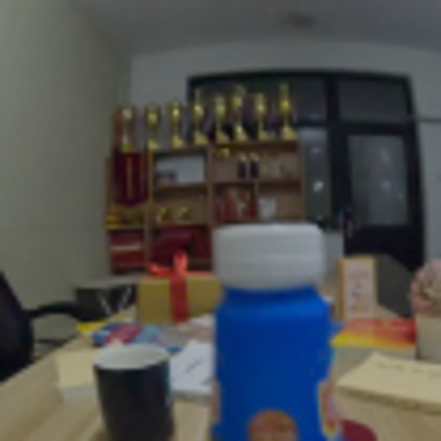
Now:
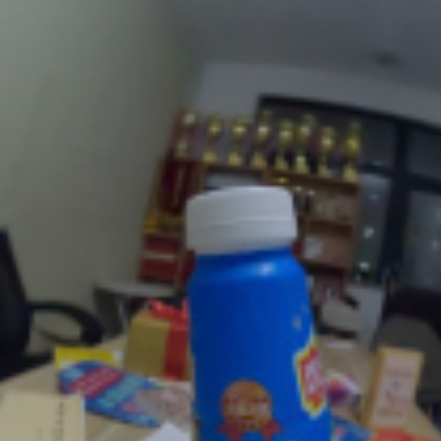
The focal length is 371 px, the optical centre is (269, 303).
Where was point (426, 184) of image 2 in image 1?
[362, 128]
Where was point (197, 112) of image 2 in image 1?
[133, 106]
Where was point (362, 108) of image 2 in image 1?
[288, 69]
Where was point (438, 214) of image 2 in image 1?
[383, 155]
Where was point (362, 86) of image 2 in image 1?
[284, 49]
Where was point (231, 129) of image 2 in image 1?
[168, 115]
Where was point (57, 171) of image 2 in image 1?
[18, 189]
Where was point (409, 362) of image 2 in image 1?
[364, 265]
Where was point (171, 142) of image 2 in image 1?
[115, 139]
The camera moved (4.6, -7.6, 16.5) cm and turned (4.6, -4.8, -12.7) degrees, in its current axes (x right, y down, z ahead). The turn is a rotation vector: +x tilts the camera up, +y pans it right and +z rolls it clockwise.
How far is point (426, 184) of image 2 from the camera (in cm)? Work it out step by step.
In image 1: (362, 128)
Lens distortion: too large to triangulate
Estimated depth: about 322.5 cm
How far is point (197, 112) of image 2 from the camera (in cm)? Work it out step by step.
In image 1: (133, 106)
Lens distortion: too large to triangulate
Estimated depth: about 328.9 cm
